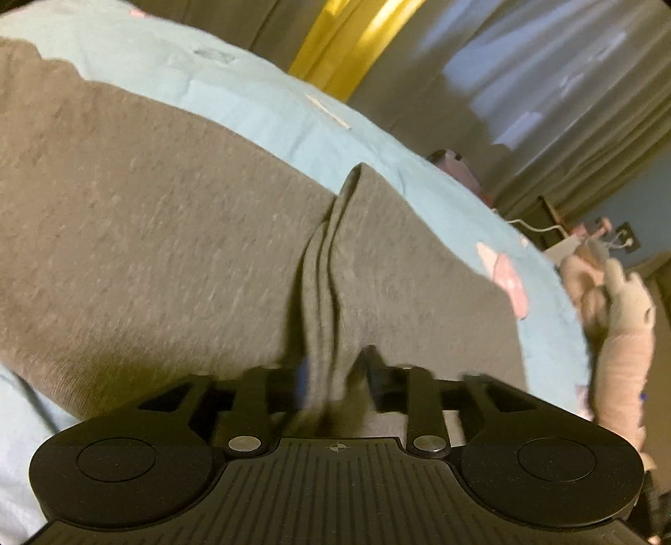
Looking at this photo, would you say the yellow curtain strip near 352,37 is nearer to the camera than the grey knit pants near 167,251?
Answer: no
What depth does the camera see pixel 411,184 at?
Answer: about 41.8 cm
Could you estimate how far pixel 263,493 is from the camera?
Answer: about 4.7 cm
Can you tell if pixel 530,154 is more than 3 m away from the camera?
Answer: no
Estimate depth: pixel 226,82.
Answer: about 29.5 cm
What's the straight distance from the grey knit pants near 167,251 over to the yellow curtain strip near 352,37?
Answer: about 105.6 cm
